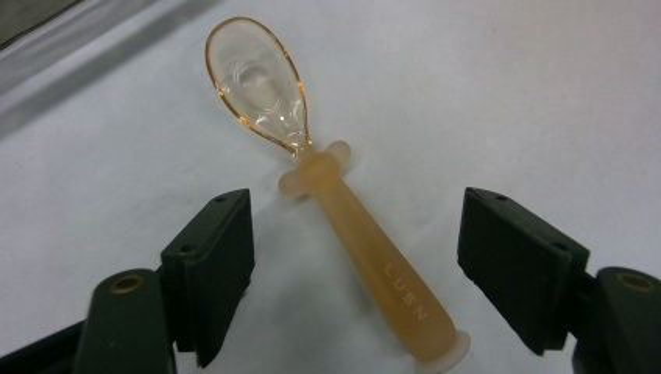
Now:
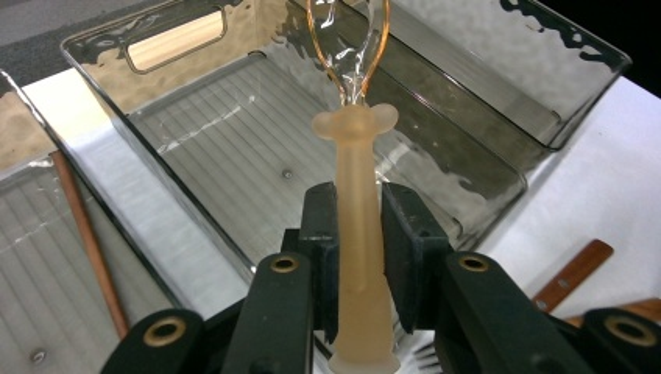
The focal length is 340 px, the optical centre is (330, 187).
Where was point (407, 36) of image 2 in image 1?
out of view
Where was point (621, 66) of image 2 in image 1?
out of view
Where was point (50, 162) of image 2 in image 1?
out of view
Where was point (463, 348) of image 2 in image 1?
on the gripper
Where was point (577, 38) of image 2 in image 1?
out of view
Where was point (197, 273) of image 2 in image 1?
out of view
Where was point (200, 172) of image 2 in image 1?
out of view
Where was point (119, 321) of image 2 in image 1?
out of view
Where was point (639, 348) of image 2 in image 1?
on the gripper
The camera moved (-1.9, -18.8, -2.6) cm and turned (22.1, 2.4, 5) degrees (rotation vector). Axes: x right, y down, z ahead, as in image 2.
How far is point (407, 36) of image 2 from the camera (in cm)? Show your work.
Match in image 1: out of view, so can't triangulate
Estimated depth ≈ 37.4 cm
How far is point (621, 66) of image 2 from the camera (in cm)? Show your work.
Match in image 1: out of view, so can't triangulate
Estimated depth ≈ 27.7 cm
